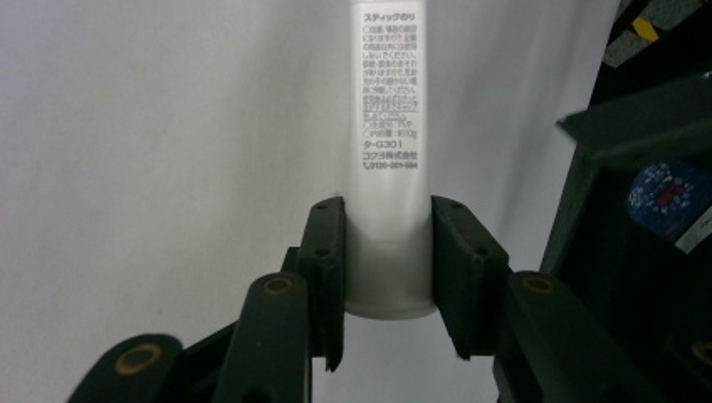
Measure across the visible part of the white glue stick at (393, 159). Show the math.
Real size ~ 1.6 cm
Endpoints: (351, 159), (425, 159)
Size in the image = 425 - 351 = 74 px
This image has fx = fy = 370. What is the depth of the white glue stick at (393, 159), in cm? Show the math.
Depth = focal length * real size / size in the image = 370 * 1.6 / 74 = 8.0 cm
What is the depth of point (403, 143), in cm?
7.9
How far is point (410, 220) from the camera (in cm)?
7.9
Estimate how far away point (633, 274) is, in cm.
23.1
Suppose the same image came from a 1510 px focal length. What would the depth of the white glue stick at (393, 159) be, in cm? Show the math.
Depth = focal length * real size / size in the image = 1510 * 1.6 / 74 = 32.6 cm
